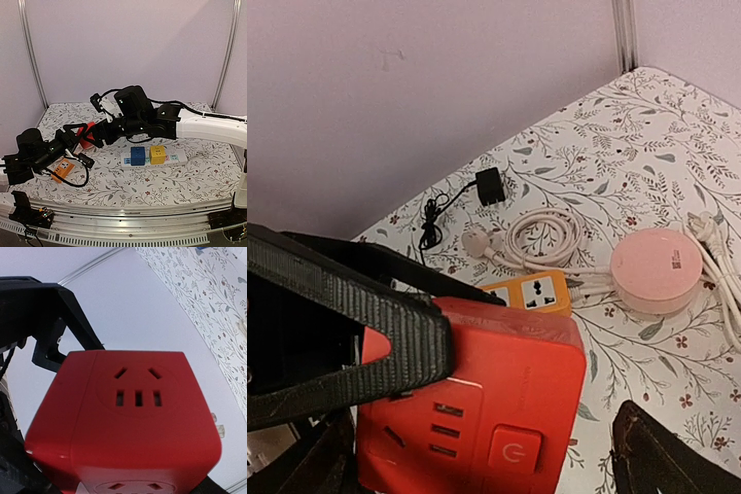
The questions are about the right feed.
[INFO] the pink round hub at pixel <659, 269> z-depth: 32.6 cm
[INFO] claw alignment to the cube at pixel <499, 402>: right by 0.4 cm and up by 1.9 cm
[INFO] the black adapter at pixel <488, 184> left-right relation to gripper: right
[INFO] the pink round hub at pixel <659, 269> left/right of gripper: right
